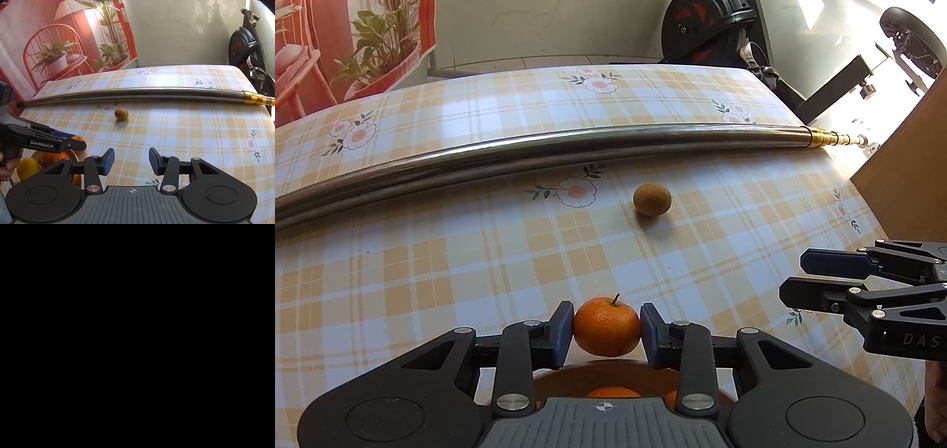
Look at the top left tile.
| the lemon @ <28, 168> z distance from camera | 19.2 centimeters. |
| estimated width of the brown round fruit @ <121, 113> | 3.0 centimeters. |
| distance camera to the brown round fruit @ <121, 113> | 26.2 centimeters. |
